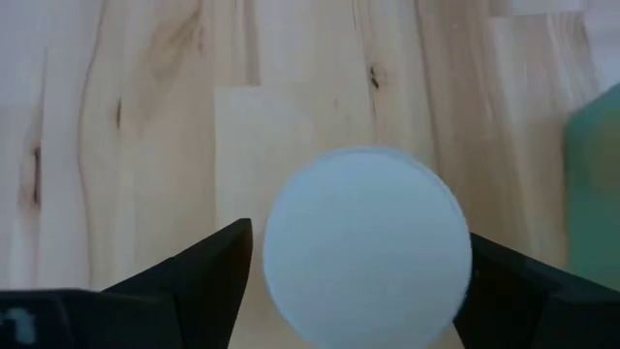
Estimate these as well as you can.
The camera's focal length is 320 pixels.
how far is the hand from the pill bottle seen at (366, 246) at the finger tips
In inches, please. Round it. 2 inches
